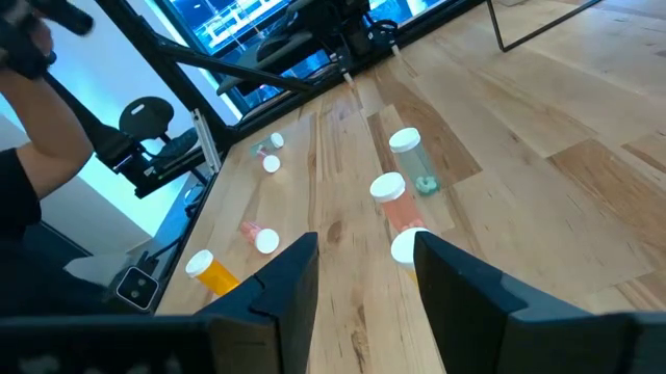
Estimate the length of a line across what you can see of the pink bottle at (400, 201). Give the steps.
Physical size: about 2.1 cm
Edge pixels: (384, 210), (410, 197)
Size in the image = sqrt((410 - 384)^2 + (210 - 197)^2) = 29 px
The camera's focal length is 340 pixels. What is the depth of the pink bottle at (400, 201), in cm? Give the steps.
Distance = focal length * physical size / size in the image = 340 * 2.1 / 29 = 24.6 cm
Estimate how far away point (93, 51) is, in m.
2.100
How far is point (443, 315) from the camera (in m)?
0.084
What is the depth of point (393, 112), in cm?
47.4
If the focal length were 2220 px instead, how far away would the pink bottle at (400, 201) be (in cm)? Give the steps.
Distance = focal length * physical size / size in the image = 2220 * 2.1 / 29 = 160.8 cm
